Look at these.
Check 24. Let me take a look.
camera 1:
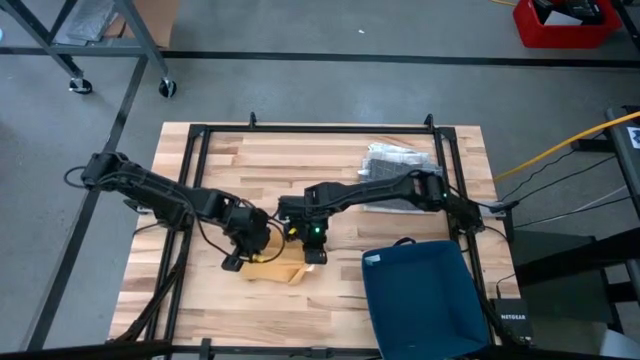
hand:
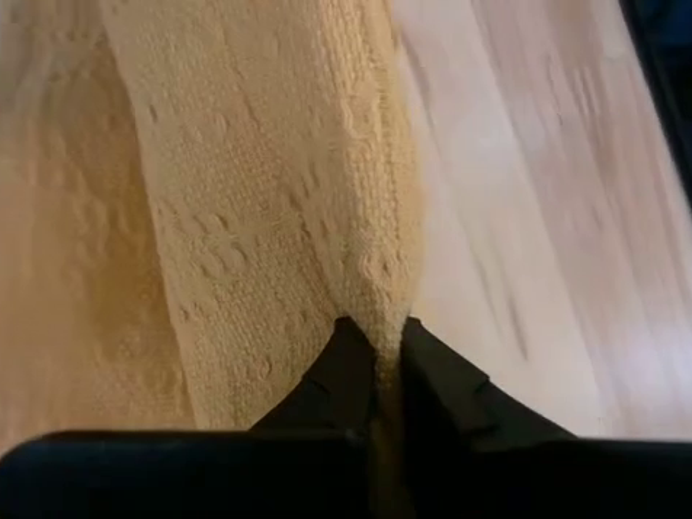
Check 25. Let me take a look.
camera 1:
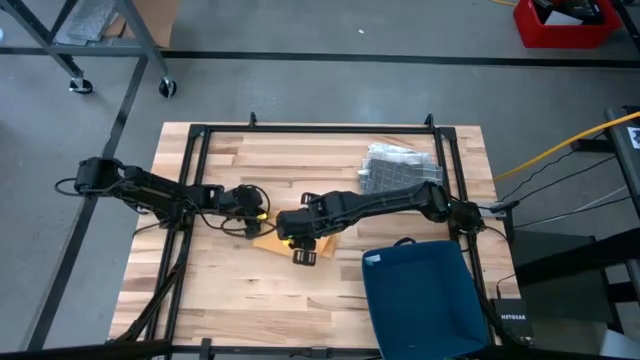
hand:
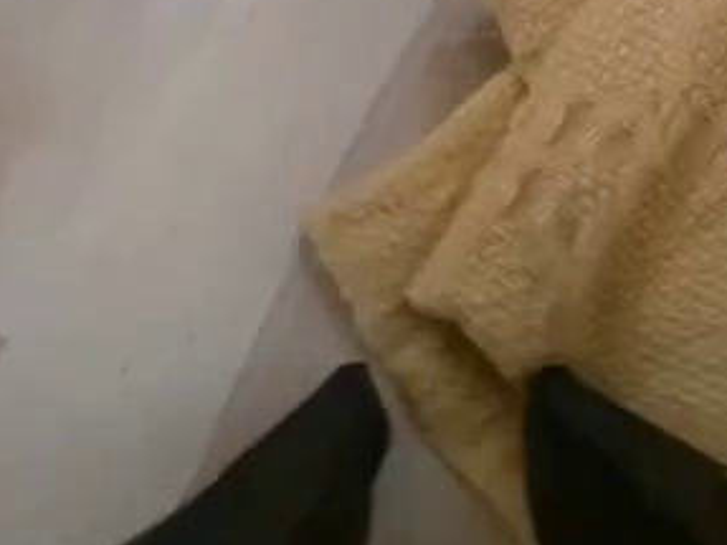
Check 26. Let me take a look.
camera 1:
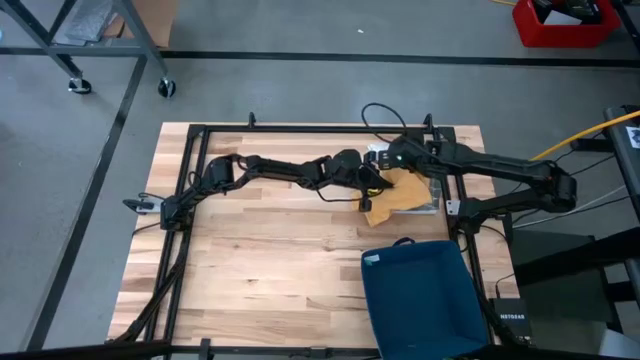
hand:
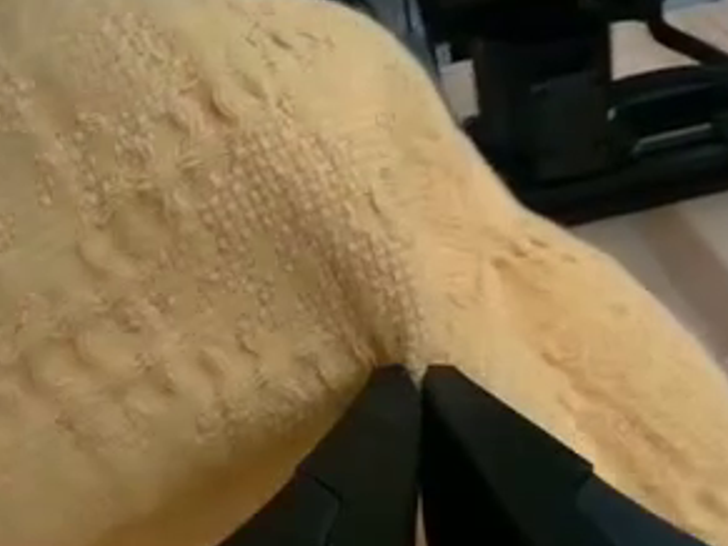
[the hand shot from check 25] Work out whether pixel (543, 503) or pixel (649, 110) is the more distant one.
pixel (649, 110)
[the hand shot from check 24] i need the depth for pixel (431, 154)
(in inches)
8.8 inches
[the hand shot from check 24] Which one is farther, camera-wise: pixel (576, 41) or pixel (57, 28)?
pixel (576, 41)
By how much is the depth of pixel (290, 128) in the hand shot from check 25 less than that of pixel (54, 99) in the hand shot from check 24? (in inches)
2.2 inches
